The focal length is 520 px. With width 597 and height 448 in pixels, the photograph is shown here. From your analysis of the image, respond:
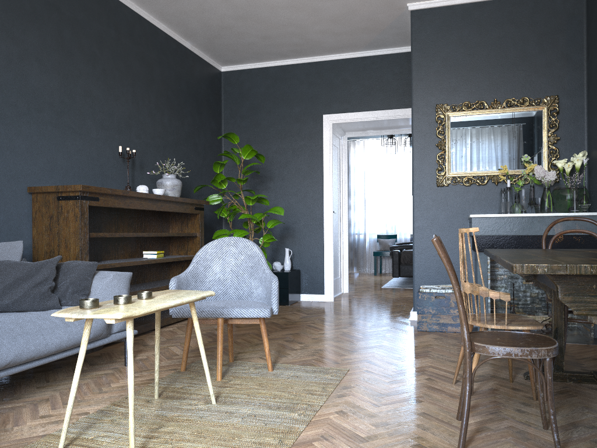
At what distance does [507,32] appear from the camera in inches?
185

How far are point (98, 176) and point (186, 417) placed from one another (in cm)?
271

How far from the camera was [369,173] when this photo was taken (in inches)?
421

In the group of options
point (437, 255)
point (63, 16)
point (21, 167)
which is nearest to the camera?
point (21, 167)

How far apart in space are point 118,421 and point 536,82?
14.2 feet

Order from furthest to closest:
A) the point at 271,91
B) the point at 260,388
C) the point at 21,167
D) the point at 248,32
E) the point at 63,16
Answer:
1. the point at 271,91
2. the point at 248,32
3. the point at 63,16
4. the point at 21,167
5. the point at 260,388

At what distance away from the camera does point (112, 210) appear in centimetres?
448

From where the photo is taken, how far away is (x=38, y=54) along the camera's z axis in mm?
3751

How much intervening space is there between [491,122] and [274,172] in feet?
9.07

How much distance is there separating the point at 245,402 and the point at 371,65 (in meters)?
4.76

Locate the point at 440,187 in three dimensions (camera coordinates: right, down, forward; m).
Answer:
(1.33, -0.42, 4.85)

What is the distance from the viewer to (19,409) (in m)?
2.47

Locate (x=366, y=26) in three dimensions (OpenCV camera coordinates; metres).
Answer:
(0.71, -2.16, 5.44)

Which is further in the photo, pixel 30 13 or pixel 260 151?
pixel 260 151

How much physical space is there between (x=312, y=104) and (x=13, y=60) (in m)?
3.58

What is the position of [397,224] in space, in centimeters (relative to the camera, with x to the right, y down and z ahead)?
(202, -16, 1058)

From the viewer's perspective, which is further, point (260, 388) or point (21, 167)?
point (21, 167)

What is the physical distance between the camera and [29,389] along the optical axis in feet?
9.10

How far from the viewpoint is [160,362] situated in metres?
3.35

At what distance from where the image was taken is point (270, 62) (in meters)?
6.52

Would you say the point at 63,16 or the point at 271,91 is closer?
the point at 63,16

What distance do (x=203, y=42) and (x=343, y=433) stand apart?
4934mm

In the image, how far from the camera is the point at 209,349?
371 cm
